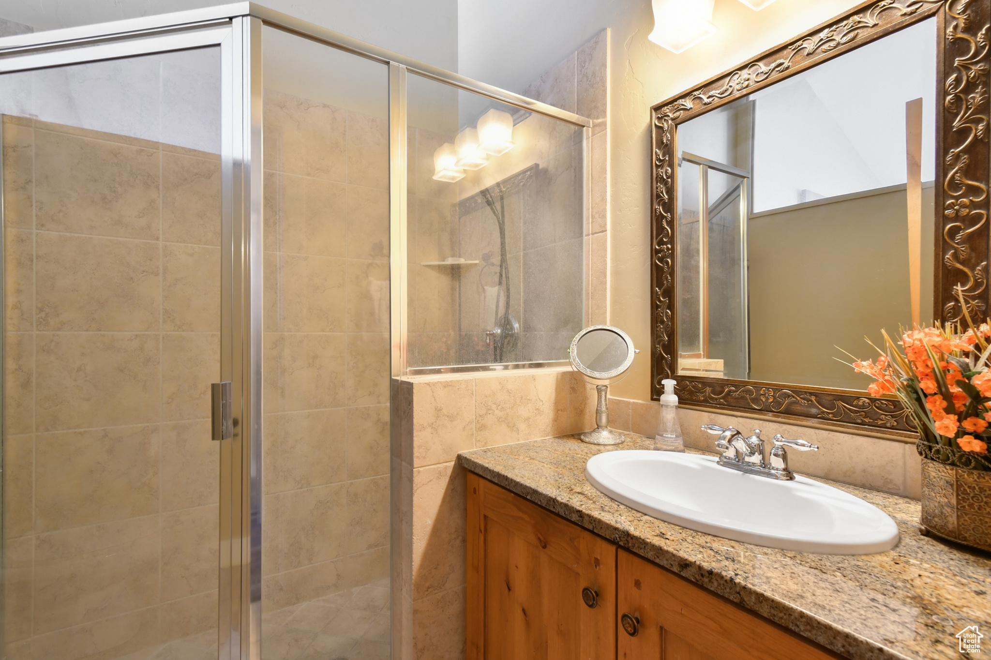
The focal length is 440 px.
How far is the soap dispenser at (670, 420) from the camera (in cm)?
116.3
